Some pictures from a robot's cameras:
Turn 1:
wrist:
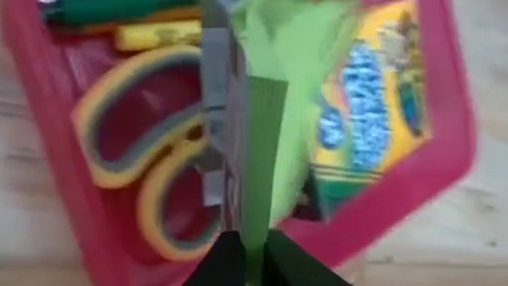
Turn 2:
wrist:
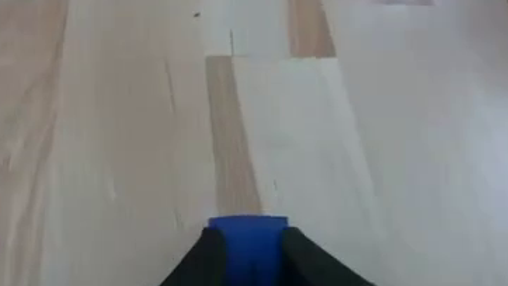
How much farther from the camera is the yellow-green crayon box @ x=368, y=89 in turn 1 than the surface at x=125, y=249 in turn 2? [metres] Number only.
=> 0.111
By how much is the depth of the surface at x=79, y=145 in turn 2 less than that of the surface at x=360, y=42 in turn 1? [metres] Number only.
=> 0.098
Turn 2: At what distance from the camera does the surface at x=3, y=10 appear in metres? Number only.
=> 0.115
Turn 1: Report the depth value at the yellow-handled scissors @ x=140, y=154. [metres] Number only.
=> 0.158
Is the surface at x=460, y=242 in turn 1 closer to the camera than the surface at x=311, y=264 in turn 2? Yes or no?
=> No
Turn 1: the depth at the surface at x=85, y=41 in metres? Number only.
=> 0.159
